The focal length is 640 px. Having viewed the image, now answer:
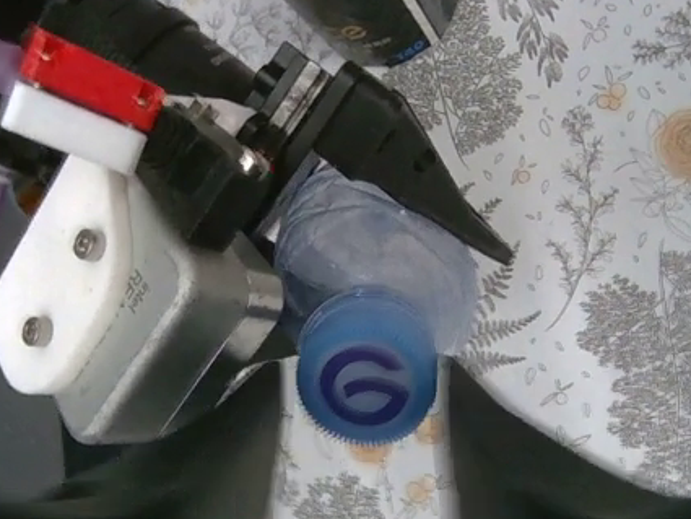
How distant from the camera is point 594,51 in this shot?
0.378m

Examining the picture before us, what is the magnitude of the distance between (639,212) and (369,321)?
0.897 ft

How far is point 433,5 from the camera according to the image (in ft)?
1.256

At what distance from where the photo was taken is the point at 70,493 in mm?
75

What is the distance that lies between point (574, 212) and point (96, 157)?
32.0cm

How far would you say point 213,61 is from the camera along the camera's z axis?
7.28 inches

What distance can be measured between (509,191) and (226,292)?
30.4 centimetres

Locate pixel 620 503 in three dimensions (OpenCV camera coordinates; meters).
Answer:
(0.029, 0.026, 0.065)

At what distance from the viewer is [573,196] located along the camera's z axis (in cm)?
36.9

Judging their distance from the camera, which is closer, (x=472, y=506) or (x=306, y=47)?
(x=472, y=506)

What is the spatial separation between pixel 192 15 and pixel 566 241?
32.4 cm

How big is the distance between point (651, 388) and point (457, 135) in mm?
186

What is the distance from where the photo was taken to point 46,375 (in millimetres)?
116

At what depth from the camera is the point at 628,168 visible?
361mm

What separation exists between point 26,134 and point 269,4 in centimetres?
41.1

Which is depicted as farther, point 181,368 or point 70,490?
point 181,368

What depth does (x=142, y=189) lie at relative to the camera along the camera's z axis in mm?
111

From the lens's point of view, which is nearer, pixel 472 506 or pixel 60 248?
pixel 472 506

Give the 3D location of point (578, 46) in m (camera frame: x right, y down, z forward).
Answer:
(0.139, -0.127, 0.382)

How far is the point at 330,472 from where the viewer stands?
0.397 m

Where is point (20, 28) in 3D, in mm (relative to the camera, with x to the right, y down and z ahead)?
(-76, -54, 154)

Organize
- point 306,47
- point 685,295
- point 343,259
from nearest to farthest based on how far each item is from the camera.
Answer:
1. point 343,259
2. point 685,295
3. point 306,47

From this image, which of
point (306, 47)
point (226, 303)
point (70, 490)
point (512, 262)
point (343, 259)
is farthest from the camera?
point (306, 47)
